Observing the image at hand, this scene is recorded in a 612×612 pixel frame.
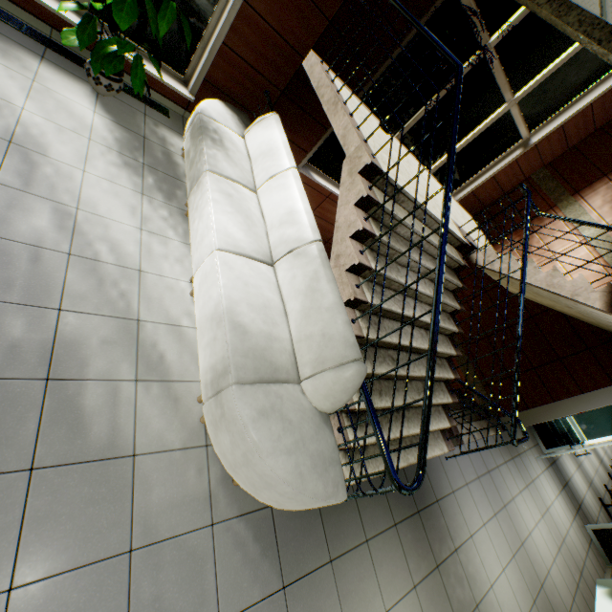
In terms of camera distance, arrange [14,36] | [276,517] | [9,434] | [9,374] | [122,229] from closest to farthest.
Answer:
[9,434] → [9,374] → [276,517] → [122,229] → [14,36]

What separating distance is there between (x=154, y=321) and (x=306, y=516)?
2.06 m

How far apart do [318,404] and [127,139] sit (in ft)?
11.6

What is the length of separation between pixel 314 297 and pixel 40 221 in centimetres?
219

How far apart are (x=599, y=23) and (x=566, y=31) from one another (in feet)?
0.66

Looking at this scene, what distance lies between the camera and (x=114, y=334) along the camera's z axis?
7.46ft

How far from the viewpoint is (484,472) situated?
505 cm

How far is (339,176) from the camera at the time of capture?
6.25 m

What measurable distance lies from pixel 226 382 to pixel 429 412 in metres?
1.49

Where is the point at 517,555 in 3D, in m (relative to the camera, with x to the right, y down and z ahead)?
(3.08, 3.62, 4.45)

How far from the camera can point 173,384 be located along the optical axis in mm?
2375

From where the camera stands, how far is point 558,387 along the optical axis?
625cm

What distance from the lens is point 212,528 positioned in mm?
2061

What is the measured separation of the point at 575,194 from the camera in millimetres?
6625

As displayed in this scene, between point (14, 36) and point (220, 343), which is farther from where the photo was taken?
point (14, 36)

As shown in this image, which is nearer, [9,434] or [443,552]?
[9,434]

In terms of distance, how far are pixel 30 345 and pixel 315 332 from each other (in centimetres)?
188

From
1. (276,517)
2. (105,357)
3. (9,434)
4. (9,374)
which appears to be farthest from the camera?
(276,517)

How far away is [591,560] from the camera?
244 inches

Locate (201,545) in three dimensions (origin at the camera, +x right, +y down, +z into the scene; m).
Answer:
(-0.67, 1.54, 1.97)

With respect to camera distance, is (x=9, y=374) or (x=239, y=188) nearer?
(x=9, y=374)

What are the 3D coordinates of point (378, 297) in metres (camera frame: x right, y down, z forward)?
(0.75, -0.08, 3.18)

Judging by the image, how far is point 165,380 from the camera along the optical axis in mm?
2355
